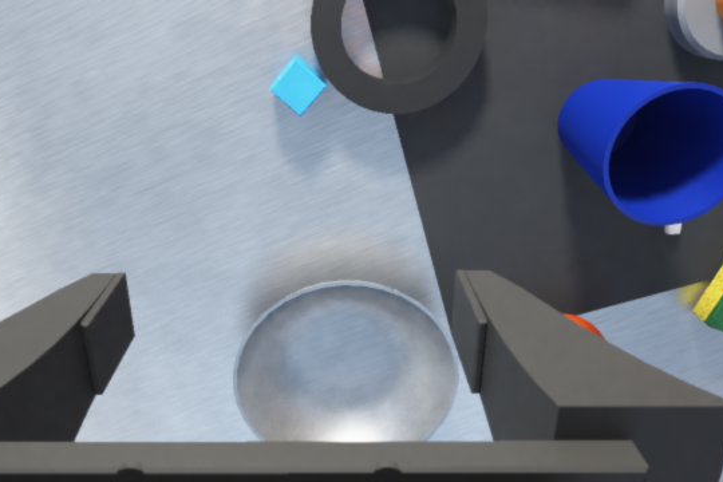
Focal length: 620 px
Operator: Determine the axial distance between the fingertips and the cup @ (658, 145). Tell me briefly.
Robot: Close to 29.0 centimetres.
Operator: Do you need to move left to be aligned with the bowl @ (346, 367)? Answer yes or no.
Robot: no
Operator: Which direction, left or right, aligns the end effector with the cup @ (658, 145)? Tell me briefly.
Robot: Should be right.
Operator: Give the along-axis distance from the fingertip plane to the cube @ (297, 86). Tell me briefly.
Robot: Around 29.3 centimetres to go.
Operator: would 70 centimetres of forward travel leave the gripper short of the bowl @ (346, 367)
Answer yes or no.
Robot: no
